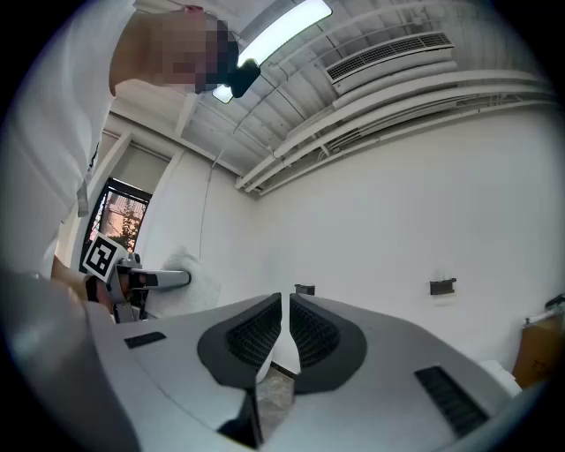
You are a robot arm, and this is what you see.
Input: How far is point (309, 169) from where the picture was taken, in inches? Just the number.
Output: 69.0
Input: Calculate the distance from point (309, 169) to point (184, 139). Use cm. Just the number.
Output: 192.5
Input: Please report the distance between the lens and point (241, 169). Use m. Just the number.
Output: 2.212
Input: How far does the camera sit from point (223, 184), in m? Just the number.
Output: 2.133
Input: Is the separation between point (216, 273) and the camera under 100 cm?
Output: nope
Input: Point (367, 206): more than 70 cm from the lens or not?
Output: yep
